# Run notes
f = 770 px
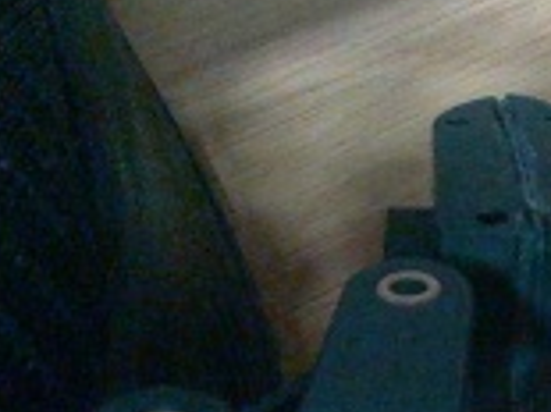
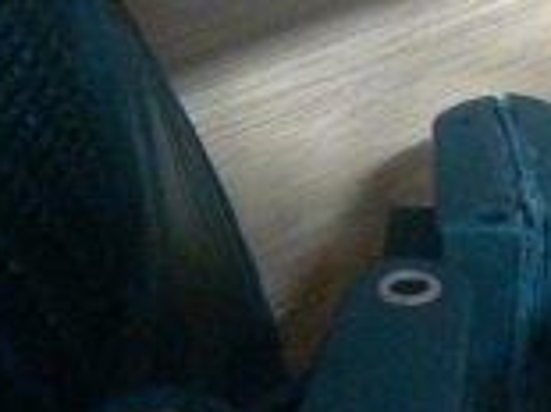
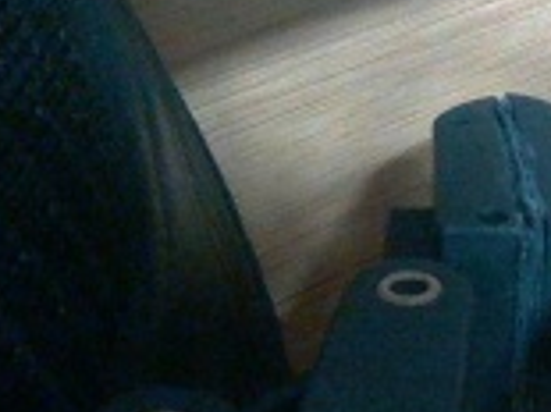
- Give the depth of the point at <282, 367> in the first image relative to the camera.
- 9.4 centimetres
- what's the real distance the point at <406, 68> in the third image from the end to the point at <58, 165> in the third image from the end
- 5.6 centimetres
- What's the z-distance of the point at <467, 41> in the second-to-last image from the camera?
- 12.7 centimetres
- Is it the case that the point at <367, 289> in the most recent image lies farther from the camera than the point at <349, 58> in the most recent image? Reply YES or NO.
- NO
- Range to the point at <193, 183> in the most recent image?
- 10.4 centimetres
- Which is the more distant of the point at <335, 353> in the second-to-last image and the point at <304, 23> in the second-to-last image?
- The point at <304, 23> in the second-to-last image
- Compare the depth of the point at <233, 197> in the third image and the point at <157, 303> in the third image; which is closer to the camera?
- The point at <157, 303> in the third image
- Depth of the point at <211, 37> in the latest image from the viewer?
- 13.6 centimetres
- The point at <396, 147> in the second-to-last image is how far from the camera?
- 11.9 centimetres
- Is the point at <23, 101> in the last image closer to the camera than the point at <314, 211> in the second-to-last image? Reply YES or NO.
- YES
